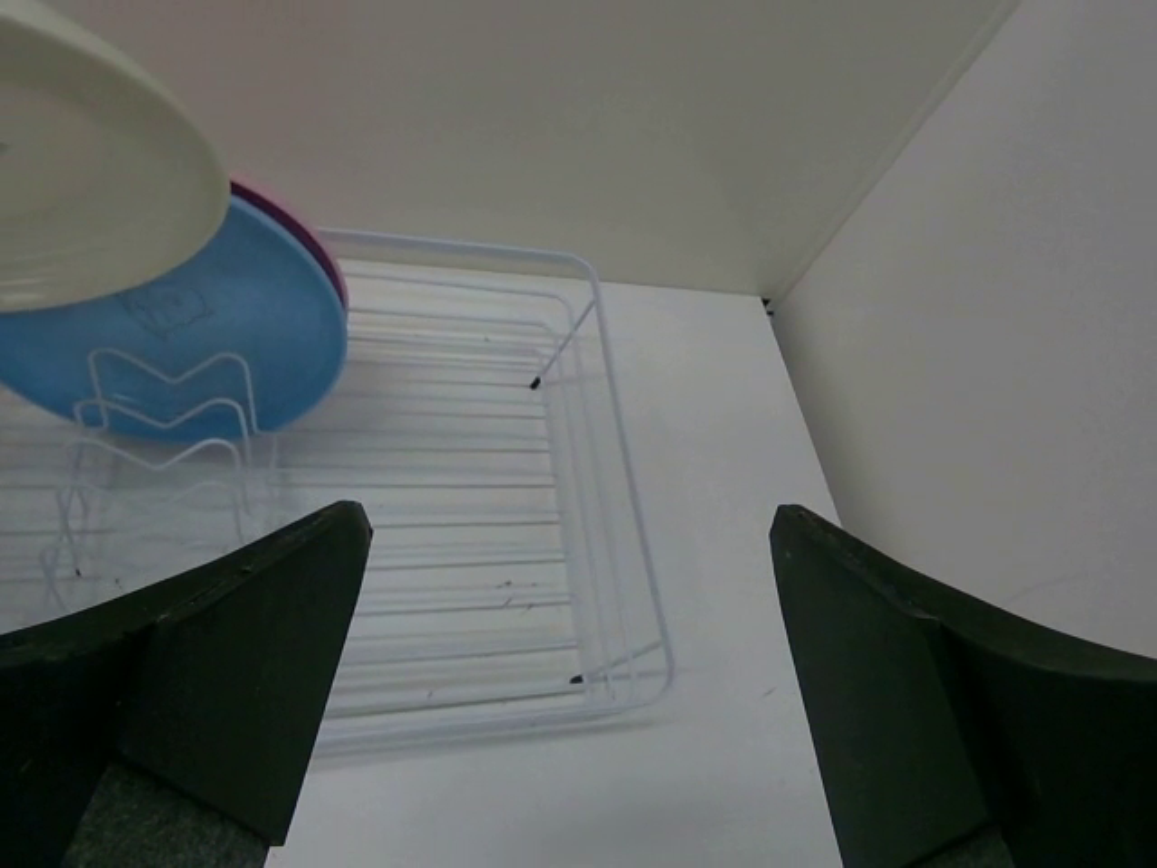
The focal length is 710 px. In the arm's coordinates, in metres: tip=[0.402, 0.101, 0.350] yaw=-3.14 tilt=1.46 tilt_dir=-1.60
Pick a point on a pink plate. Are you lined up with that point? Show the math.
Pink plate: pixel (243, 190)
Spot straight below the gripper: (439, 761)
Error right in the image ~ -0.142 m
Error up in the image ~ 0.224 m
Image right, in the arm's axes = (cos(yaw), sin(yaw)) = (cos(-3.14), sin(-3.14)) = (-1.000, -0.002)
Image up, in the arm's axes = (-sin(yaw), cos(yaw)) = (0.002, -1.000)
Move = error right * image right + error up * image up = -0.142 * (-1.000, -0.002) + 0.224 * (0.002, -1.000) = (0.142, -0.224) m
New position = tip + move = (0.402, 0.101) + (0.142, -0.224) = (0.544, -0.123) m
Distance to move = sqrt(0.142**2 + (-0.224)**2) = 0.265 m
Lined up (within 0.02 m)? 0.265 >= 0.02, so no
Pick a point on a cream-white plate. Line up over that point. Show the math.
Cream-white plate: pixel (114, 188)
Spot straight below the gripper: (439, 761)
Error right in the image ~ -0.174 m
Error up in the image ~ 0.174 m
Image right, in the arm's axes = (cos(yaw), sin(yaw)) = (cos(-3.14), sin(-3.14)) = (-1.000, -0.002)
Image up, in the arm's axes = (-sin(yaw), cos(yaw)) = (0.002, -1.000)
Move = error right * image right + error up * image up = -0.174 * (-1.000, -0.002) + 0.174 * (0.002, -1.000) = (0.174, -0.174) m
New position = tip + move = (0.402, 0.101) + (0.174, -0.174) = (0.576, -0.073) m
Distance to move = sqrt(0.174**2 + (-0.174)**2) = 0.246 m
Already lined up (within 0.02 m)? 0.246 >= 0.02, so no
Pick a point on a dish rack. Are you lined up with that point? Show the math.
Dish rack: pixel (508, 615)
Spot straight below the gripper: (439, 761)
Error right in the image ~ 0.035 m
Error up in the image ~ 0.093 m
Image right, in the arm's axes = (cos(yaw), sin(yaw)) = (cos(-3.14), sin(-3.14)) = (-1.000, -0.002)
Image up, in the arm's axes = (-sin(yaw), cos(yaw)) = (0.002, -1.000)
Move = error right * image right + error up * image up = 0.035 * (-1.000, -0.002) + 0.093 * (0.002, -1.000) = (-0.035, -0.093) m
New position = tip + move = (0.402, 0.101) + (-0.035, -0.093) = (0.367, 0.008) m
Distance to move = sqrt((-0.035)**2 + (-0.093)**2) = 0.099 m
Lined up (within 0.02 m)? 0.099 >= 0.02, so no
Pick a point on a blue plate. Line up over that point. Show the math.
Blue plate: pixel (243, 320)
Spot straight below the gripper: (439, 761)
Error right in the image ~ -0.150 m
Error up in the image ~ 0.212 m
Image right, in the arm's axes = (cos(yaw), sin(yaw)) = (cos(-3.14), sin(-3.14)) = (-1.000, -0.002)
Image up, in the arm's axes = (-sin(yaw), cos(yaw)) = (0.002, -1.000)
Move = error right * image right + error up * image up = -0.150 * (-1.000, -0.002) + 0.212 * (0.002, -1.000) = (0.150, -0.212) m
New position = tip + move = (0.402, 0.101) + (0.150, -0.212) = (0.552, -0.111) m
Distance to move = sqrt(0.150**2 + (-0.212)**2) = 0.260 m
Already lined up (within 0.02 m)? 0.260 >= 0.02, so no
